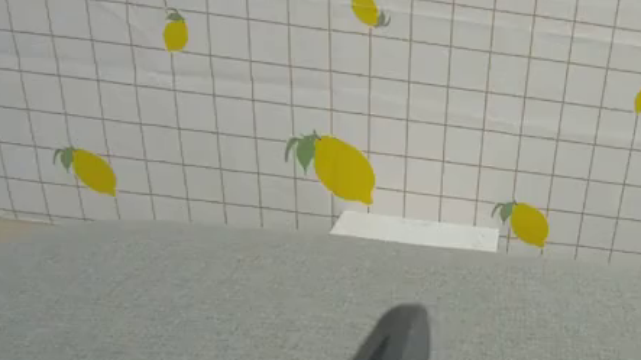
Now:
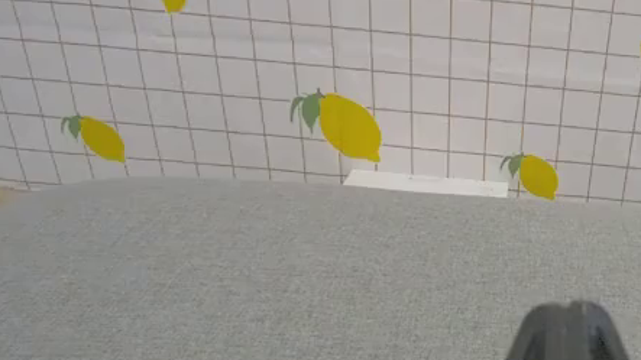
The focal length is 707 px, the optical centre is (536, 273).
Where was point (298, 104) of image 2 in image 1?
[294, 145]
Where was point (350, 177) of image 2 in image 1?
[342, 219]
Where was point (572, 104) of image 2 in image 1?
[565, 155]
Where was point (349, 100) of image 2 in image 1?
[344, 143]
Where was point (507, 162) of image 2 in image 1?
[498, 209]
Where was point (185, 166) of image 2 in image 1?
[177, 202]
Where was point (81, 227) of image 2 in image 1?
[78, 272]
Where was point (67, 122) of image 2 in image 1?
[59, 153]
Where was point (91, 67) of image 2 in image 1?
[88, 100]
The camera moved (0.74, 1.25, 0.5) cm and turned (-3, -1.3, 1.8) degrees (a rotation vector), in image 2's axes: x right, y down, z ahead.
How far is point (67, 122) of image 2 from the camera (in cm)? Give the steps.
Match in image 1: (59, 153)
Lens distortion: small
Corrected for the turn = (59, 153) rotated by (3, 1.3, -1.8) degrees = (73, 131)
Parallax in y = 131 − 122 = 9 px, too small to triangulate
Depth by eye ≈ 92.0 cm
